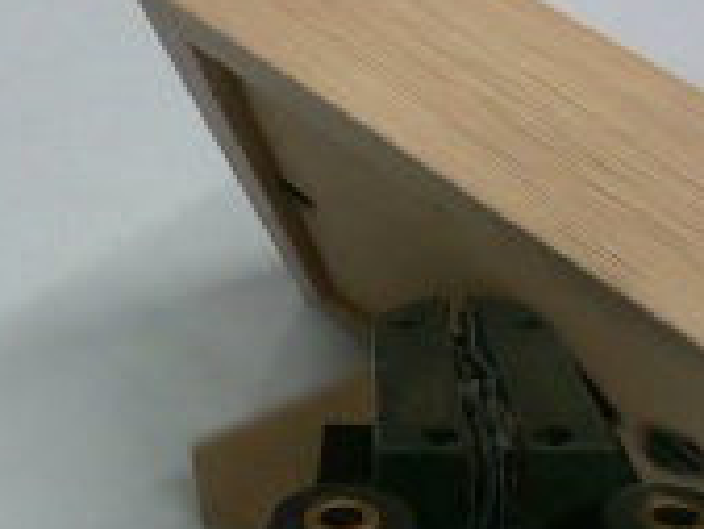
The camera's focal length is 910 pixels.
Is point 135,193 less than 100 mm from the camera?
No
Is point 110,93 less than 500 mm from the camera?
Yes
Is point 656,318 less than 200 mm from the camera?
Yes
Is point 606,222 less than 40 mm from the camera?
No
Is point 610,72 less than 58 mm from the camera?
No
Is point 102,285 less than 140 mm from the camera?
No
